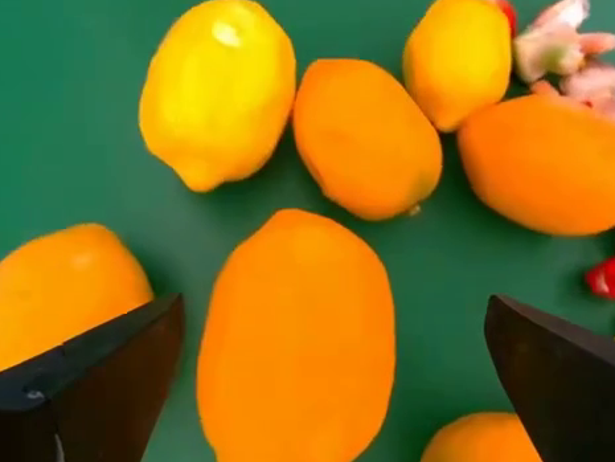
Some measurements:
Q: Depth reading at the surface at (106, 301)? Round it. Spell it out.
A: fifteen centimetres
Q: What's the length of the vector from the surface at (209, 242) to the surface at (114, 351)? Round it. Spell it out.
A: fourteen centimetres
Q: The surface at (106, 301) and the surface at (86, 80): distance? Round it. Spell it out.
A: fourteen centimetres
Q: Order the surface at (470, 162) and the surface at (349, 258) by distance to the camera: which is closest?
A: the surface at (349, 258)
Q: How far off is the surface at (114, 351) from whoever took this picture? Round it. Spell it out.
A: seven centimetres
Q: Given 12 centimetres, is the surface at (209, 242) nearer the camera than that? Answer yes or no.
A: no
